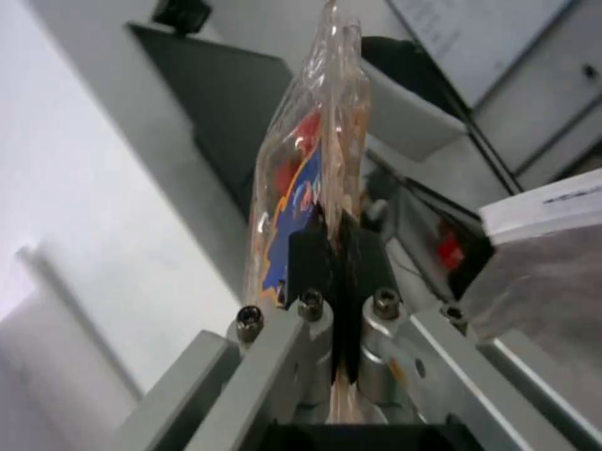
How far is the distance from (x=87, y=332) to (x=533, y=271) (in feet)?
4.218

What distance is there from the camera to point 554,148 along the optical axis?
7.730ft

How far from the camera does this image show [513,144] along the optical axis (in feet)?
8.212

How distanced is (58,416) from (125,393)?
405 millimetres

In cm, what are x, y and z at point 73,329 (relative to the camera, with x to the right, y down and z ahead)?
(-81.6, 27.7, 108.4)

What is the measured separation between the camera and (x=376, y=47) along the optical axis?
146.3cm

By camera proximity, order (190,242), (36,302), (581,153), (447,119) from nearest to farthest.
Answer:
1. (190,242)
2. (36,302)
3. (447,119)
4. (581,153)

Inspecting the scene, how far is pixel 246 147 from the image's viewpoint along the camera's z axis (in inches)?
36.83

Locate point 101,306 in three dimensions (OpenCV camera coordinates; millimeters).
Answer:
(-676, 204, 1023)

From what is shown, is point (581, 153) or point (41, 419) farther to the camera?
point (581, 153)

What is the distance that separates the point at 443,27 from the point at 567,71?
97.2 centimetres

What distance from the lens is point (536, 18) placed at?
6.833ft

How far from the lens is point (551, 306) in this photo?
0.284 metres

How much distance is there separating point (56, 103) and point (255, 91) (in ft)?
1.987

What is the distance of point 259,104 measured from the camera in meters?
1.116

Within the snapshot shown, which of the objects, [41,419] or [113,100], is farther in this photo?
[41,419]

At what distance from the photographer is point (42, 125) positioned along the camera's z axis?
899 mm

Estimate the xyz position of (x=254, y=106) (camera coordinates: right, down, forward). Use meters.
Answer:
(-0.168, -0.320, 1.083)

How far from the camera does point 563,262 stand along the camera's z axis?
0.860 ft

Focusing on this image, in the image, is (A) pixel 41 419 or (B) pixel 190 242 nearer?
(B) pixel 190 242

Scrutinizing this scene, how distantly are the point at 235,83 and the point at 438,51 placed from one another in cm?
189.7

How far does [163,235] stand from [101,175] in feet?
0.750

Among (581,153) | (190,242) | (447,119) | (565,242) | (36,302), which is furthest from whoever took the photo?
(581,153)
